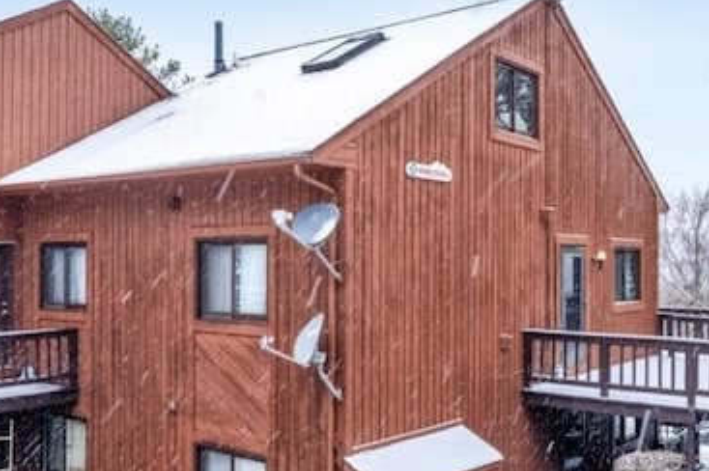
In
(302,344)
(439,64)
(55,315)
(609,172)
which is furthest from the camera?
(609,172)

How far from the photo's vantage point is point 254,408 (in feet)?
29.0

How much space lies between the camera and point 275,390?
863 cm

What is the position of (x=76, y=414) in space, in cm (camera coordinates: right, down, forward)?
(-369, 237, 1083)

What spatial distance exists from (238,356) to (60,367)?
316 cm

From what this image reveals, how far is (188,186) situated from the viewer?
959cm

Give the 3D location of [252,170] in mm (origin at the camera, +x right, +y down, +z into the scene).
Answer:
(-1086, -686, 8687)

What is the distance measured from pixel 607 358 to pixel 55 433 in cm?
743

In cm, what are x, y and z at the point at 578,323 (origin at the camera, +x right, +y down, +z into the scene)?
(333, 131, 1197)

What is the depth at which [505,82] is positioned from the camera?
10765 millimetres

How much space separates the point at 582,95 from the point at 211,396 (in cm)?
734

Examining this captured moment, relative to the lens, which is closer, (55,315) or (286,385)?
(286,385)

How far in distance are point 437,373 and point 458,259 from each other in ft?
4.58

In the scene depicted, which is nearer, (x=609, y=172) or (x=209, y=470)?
(x=209, y=470)

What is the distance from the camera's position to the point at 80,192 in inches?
427

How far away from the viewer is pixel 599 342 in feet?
31.5

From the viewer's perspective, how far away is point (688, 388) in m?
8.82

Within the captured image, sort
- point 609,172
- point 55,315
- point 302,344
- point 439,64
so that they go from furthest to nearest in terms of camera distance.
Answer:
1. point 609,172
2. point 55,315
3. point 439,64
4. point 302,344

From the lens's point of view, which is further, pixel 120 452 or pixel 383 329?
pixel 120 452

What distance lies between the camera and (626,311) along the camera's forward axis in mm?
13328

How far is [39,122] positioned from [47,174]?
177 centimetres

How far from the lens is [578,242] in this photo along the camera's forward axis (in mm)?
12100

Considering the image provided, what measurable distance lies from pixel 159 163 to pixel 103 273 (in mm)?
2118
